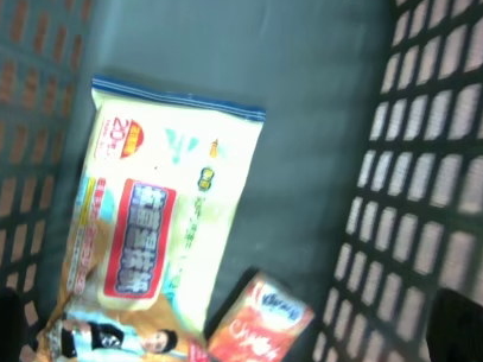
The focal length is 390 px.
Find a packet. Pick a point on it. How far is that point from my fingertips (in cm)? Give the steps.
Where the fingertips would meet: at (215, 309), depth ≈ 9.5 cm
Packet: at (172, 141), depth ≈ 29.6 cm
Forward = object depth − fingertip depth = 29.6 − 9.5 = 20.1 cm
Right of the fingertips ≈ -3.5 cm
Down from the fingertips ≈ -5.8 cm
Distance = √(forward² + right² + down²) = √(20.1² + (-3.5)² + (-5.8)²) = 21.2 cm
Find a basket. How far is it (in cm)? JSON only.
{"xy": [420, 190], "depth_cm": 22.1}
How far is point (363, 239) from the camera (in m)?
0.27
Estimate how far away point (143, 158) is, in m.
0.29
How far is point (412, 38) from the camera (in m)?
0.26
